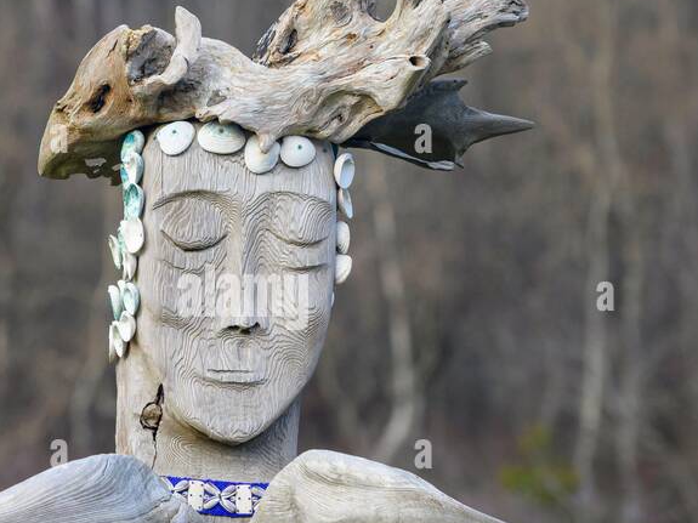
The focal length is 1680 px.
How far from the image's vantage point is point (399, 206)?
1868 cm

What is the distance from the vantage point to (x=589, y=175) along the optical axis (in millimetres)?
18308

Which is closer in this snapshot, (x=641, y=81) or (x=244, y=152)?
(x=244, y=152)

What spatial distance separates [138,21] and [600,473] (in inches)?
296

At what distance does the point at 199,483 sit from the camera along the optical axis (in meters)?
3.78

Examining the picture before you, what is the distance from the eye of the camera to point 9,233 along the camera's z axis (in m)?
18.3

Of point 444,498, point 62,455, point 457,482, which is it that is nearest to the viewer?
point 444,498

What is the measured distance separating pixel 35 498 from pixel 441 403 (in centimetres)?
1799

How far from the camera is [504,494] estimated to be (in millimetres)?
15566

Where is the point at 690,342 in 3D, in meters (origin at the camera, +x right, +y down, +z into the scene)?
(3.41, 0.82, 17.09)

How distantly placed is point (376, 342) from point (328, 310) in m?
15.4

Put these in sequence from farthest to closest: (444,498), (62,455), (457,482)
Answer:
(457,482) > (62,455) > (444,498)

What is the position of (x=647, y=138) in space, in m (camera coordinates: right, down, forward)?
(3.34, -1.37, 19.23)

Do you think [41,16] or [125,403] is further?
[41,16]

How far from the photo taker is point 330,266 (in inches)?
154

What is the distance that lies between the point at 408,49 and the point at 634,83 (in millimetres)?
15284

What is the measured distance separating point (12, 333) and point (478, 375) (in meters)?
6.35

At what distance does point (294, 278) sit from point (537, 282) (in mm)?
17532

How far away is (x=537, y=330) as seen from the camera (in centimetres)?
2048

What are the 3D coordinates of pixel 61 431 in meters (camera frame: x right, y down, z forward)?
(-2.99, 1.77, 17.31)

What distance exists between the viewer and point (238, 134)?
3.80m

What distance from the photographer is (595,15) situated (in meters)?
18.1

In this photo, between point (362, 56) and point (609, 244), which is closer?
point (362, 56)
